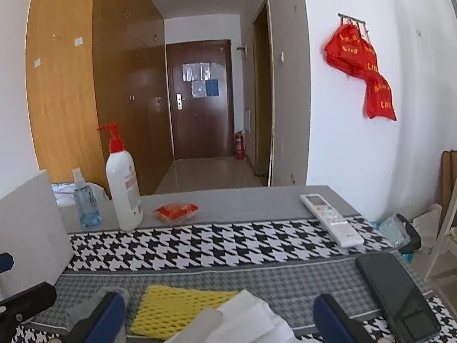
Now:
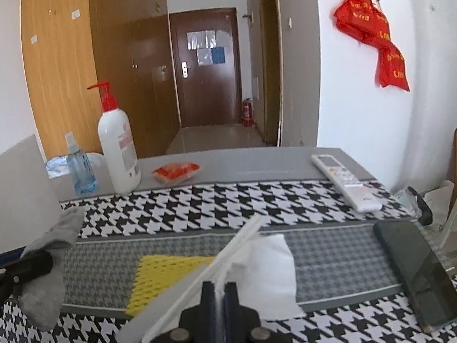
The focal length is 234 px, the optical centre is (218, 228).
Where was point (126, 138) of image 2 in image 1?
[131, 178]
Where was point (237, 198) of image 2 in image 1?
[233, 238]
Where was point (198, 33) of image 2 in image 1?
[193, 65]
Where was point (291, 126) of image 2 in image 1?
[282, 159]
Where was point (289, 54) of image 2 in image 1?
[281, 89]
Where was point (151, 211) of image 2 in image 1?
[154, 249]
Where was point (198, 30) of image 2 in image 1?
[193, 62]
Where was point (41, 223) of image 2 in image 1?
[52, 255]
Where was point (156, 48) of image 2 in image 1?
[152, 79]
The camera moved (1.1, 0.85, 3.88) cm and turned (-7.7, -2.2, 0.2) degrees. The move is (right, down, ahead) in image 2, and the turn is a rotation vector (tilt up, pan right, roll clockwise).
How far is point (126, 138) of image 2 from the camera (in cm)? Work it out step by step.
Same point in image 1: (131, 178)
Lens distortion: too large to triangulate
Depth ~ 34.5 cm
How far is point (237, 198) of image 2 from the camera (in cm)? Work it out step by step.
Same point in image 1: (233, 238)
Lens distortion: small
Without the rotation = (233, 238) rotated by (7.7, 2.2, -0.2) degrees = (242, 206)
Disparity in y = 206 - 198 = 8 px, too small to triangulate
Depth ~ 34.1 cm
